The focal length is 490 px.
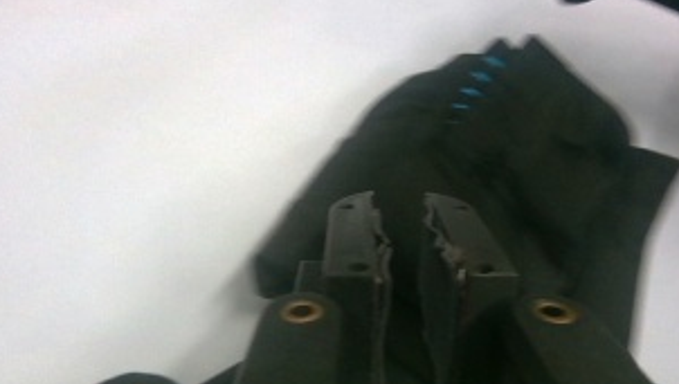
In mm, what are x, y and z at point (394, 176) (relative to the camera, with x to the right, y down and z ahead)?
(23, -6, 207)

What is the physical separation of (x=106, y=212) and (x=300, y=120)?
102mm

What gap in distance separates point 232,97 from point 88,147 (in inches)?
2.88

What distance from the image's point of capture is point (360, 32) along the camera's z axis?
12.26 inches

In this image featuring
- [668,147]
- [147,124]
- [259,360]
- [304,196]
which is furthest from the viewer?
[668,147]

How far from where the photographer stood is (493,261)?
0.081m

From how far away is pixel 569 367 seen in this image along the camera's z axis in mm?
59

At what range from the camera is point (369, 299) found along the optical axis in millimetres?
78

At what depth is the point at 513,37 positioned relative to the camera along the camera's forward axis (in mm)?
331

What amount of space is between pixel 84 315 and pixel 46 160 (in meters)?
0.080

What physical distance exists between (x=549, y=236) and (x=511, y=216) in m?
0.019

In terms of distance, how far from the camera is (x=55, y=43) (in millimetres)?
267

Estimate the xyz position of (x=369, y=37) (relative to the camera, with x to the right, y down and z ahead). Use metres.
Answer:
(0.019, -0.096, 0.309)

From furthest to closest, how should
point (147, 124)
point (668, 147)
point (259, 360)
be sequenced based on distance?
point (668, 147), point (147, 124), point (259, 360)

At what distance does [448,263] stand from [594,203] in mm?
169

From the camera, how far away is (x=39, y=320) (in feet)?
0.570

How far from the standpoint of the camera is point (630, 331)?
0.653ft

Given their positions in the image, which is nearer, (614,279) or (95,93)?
(614,279)

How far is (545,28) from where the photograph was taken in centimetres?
34.6

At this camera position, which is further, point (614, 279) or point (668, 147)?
point (668, 147)

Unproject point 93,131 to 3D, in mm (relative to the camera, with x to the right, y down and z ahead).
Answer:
(-115, -28, 232)

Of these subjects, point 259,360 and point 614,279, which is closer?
point 259,360

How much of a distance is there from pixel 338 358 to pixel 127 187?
0.590ft
